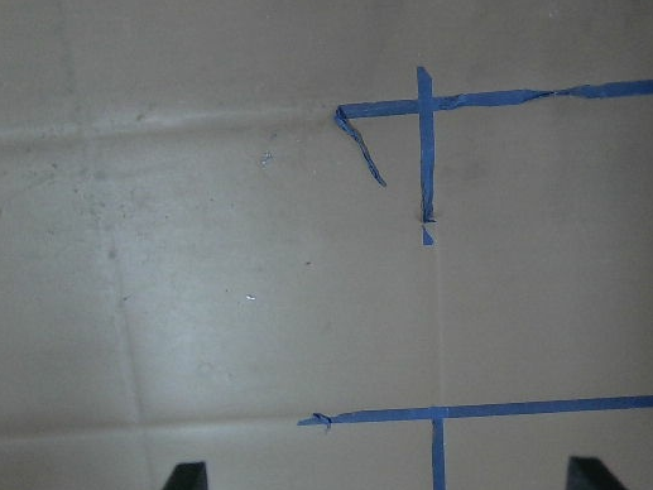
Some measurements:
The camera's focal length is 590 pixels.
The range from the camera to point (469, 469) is 481 mm.
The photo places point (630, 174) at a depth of 424 mm.
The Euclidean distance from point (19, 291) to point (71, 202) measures 86 mm.
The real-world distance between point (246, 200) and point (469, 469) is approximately 286 mm.
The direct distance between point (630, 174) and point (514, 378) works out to 177 mm.
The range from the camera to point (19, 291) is 470 mm.
